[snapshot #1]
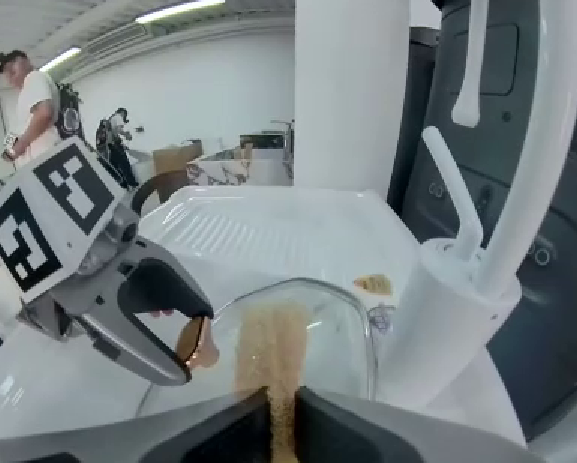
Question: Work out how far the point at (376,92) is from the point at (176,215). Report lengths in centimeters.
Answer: 51 cm

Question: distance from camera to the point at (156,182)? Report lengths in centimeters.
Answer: 142 cm

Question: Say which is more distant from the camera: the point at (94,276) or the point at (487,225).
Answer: The point at (487,225)

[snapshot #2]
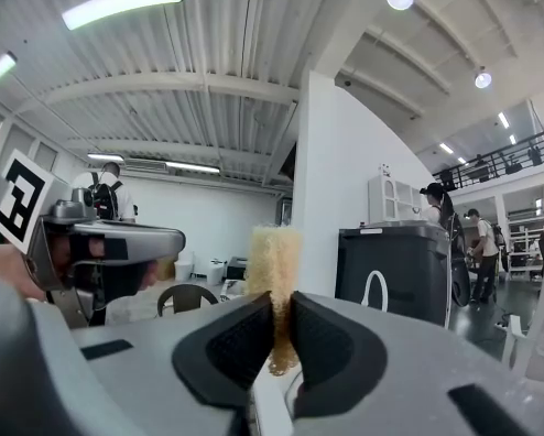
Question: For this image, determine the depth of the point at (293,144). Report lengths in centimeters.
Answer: 239 cm

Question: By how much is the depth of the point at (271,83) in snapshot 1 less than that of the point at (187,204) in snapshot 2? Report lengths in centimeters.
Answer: 77 cm

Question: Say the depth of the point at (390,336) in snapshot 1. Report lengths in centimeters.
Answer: 13 cm

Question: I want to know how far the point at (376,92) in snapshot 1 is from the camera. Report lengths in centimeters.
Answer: 46 cm

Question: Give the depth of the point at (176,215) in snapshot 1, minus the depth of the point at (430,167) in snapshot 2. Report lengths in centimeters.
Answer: -376 cm

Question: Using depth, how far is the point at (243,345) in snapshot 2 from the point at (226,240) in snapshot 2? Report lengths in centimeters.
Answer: 471 cm

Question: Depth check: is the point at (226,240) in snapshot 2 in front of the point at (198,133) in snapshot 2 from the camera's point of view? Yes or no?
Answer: No

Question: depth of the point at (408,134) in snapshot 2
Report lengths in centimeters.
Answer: 435 cm

